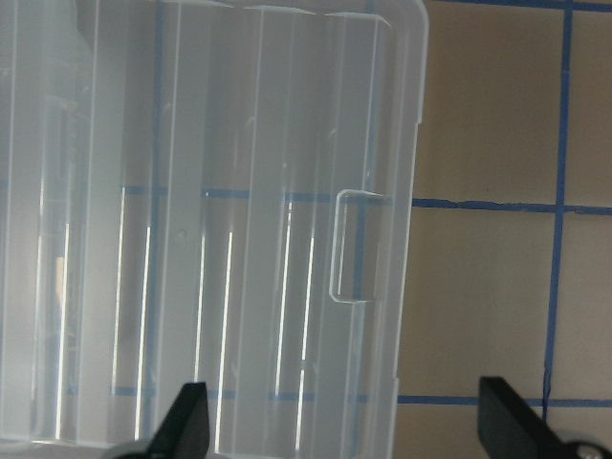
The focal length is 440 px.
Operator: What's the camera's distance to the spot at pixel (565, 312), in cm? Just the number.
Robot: 53.4
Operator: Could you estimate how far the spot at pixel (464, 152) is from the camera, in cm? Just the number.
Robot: 52.0
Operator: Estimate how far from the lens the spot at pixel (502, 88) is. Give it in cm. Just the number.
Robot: 51.6
